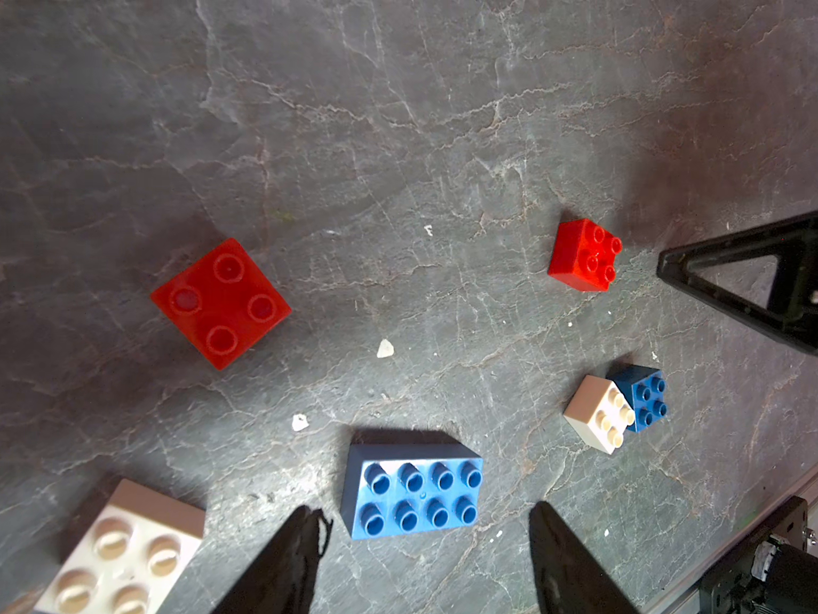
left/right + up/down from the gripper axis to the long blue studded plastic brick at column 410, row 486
Left: 0.2in / down: 1.9in.
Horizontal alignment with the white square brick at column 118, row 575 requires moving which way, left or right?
Left.
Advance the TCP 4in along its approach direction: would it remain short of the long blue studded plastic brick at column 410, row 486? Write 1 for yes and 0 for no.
0
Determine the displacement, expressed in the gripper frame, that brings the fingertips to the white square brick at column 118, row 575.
Left: 3.8in / down: 1.2in / forward: 0.2in.
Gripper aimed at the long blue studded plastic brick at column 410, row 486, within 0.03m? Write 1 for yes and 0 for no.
0
